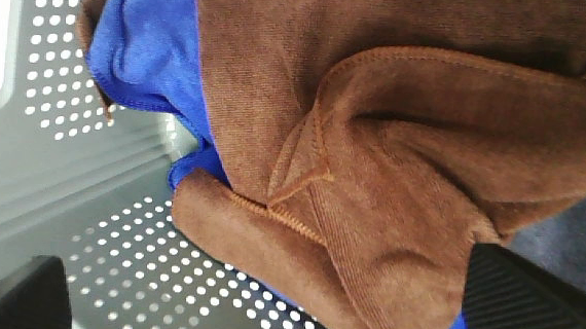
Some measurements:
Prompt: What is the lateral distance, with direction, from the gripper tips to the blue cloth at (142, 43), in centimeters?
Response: 6.5cm to the left.

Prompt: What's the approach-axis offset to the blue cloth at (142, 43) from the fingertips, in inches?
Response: Approximately 7.5in.

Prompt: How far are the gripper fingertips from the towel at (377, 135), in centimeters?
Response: Approximately 12.8cm.

